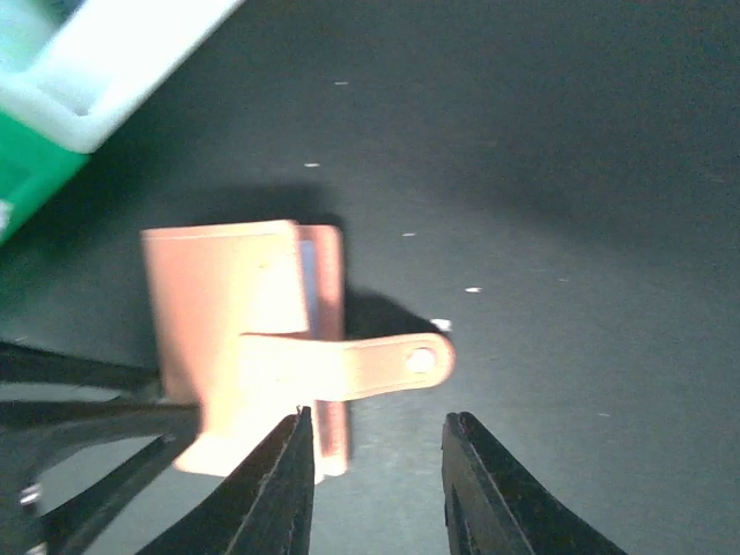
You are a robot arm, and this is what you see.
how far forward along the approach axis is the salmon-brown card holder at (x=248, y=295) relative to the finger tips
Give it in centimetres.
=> 7.4
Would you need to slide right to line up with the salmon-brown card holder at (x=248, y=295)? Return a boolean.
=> false
